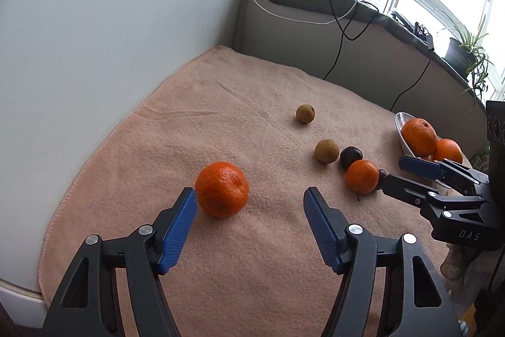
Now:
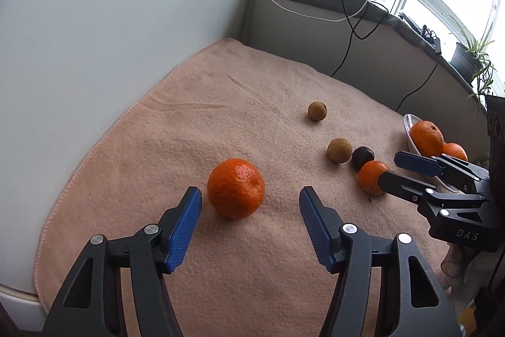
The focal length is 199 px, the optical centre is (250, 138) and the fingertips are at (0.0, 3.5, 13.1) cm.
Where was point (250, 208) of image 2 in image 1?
[234, 207]
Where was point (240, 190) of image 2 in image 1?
[223, 191]
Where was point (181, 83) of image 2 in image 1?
[174, 92]
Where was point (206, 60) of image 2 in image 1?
[198, 68]
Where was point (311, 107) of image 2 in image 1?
[299, 110]
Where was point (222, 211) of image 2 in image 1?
[209, 210]
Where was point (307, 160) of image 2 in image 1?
[293, 162]
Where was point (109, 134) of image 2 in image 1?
[107, 143]
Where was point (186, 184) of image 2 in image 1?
[178, 187]
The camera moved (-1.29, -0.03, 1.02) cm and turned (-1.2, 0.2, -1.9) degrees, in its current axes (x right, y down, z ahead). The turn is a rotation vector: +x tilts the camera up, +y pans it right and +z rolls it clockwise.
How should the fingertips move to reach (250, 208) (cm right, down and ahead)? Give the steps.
Match in image 1: (234, 207)
Lens distortion: small
With the camera's turn undone = (234, 207) rotated by (1.2, -0.2, 1.9) degrees = (231, 202)
Parallax in x = 231 - 250 = -19 px
Pixels from centre = 231 - 250 = -19 px
Depth = (focal length * move right - pixels from centre * move ahead) / parallax = (199 * (-1.29) - (-19) * 1.02) / (-19) = (-256.71 - (-19.38)) / (-19) = -237.33 / (-19) = 12.5 cm
Right of the camera ≈ 0.0 cm
Down from the camera ≈ 4.6 cm
Offset = (right, down, depth) - fingertips = (0.0, 4.6, 12.5) - (0.0, 3.5, 13.1) = (0.0, 1.1, -0.6) cm
Between the fingers? yes
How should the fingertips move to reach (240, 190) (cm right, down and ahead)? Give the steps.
Match in image 1: (223, 191)
Lens distortion: small
With the camera's turn undone = (223, 191) rotated by (1.2, -0.2, 1.9) degrees = (221, 186)
Parallax in x = 221 - 240 = -19 px
Pixels from centre = 221 - 250 = -29 px
Depth = (focal length * move right - pixels from centre * move ahead) / parallax = (199 * (-1.29) - (-29) * 1.02) / (-19) = (-256.71 - (-29.58)) / (-19) = -227.13 / (-19) = 12.0 cm
Right of the camera = (x - centre x) * depth / focal length = (240 - 250) * 12.0 / 199 = -0.6 cm
Down from the camera = (y - centre y) * depth / focal length = (190 - 138) * 12.0 / 199 = 3.1 cm
Offset = (right, down, depth) - fingertips = (-0.6, 3.1, 12.0) - (0.0, 3.5, 13.1) = (-0.6, -0.4, -1.1) cm
Between the fingers? yes
